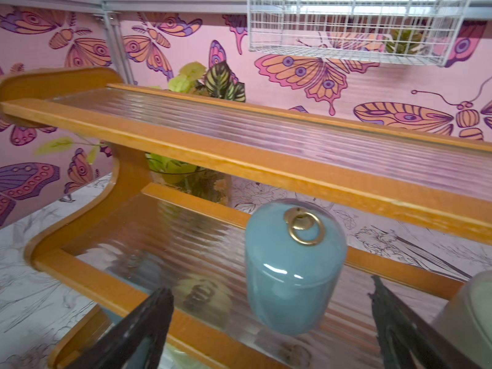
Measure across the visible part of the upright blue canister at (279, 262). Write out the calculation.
Real size ≈ 6.7 cm
Edges: (245, 251), (337, 282)
Apparent size = sqrt((337 - 245)^2 + (282 - 251)^2) = 97 px
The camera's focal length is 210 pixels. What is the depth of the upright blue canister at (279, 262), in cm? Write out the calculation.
Distance = focal length * real size / apparent size = 210 * 6.7 / 97 = 14.5 cm
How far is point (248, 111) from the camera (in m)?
0.18
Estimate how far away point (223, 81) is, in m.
0.42
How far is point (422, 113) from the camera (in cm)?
43.6
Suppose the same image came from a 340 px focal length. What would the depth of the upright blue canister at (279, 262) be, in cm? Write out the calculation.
Distance = focal length * real size / apparent size = 340 * 6.7 / 97 = 23.5 cm
